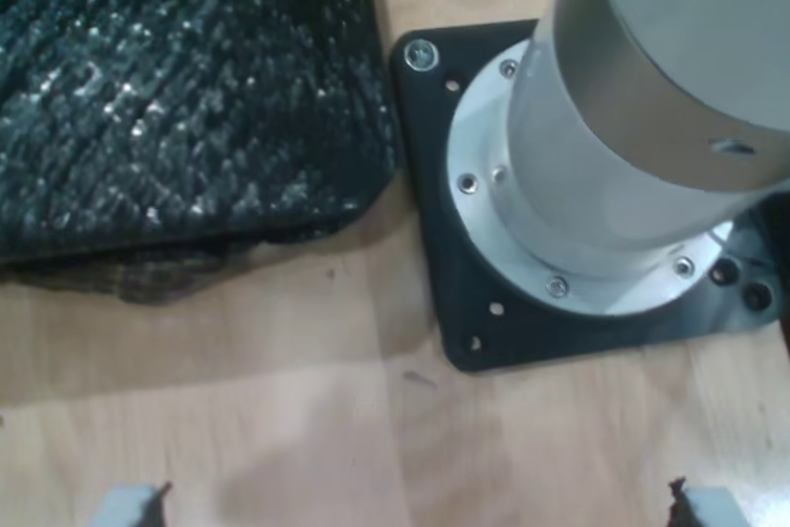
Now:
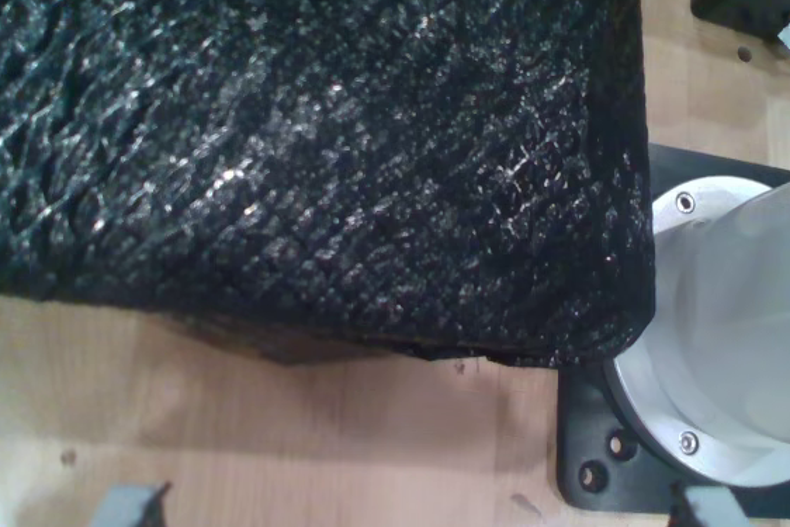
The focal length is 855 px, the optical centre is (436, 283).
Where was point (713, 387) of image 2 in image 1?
[548, 227]
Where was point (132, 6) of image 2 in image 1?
out of view
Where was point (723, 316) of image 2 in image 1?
[523, 158]
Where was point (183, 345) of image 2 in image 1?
[73, 311]
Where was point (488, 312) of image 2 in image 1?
[223, 198]
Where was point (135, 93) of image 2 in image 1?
out of view
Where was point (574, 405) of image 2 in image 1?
[444, 281]
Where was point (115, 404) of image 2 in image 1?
[26, 372]
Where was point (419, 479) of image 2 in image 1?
[311, 379]
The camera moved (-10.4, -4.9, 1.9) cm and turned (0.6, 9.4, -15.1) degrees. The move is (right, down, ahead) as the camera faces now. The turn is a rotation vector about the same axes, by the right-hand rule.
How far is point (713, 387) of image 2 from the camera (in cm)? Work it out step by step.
Same point in image 1: (548, 227)
Lens distortion: small
With the camera's turn undone = (548, 227) rotated by (-0.6, -9.4, 15.1) degrees = (418, 249)
Parallax in x = 418 - 713 = -295 px
Pixels from centre = 418 - 436 = -18 px
Depth = (focal length * move right - pixels from centre * move ahead) / parallax = (855 * (-10.4) - (-18) * 1.9) / (-295) = (-8892 - (-34.2)) / (-295) = -8857.8 / (-295) = 30.0 cm
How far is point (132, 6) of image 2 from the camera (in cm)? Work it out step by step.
Same point in image 1: out of view, so can't triangulate
Estimated depth ≈ 19.3 cm
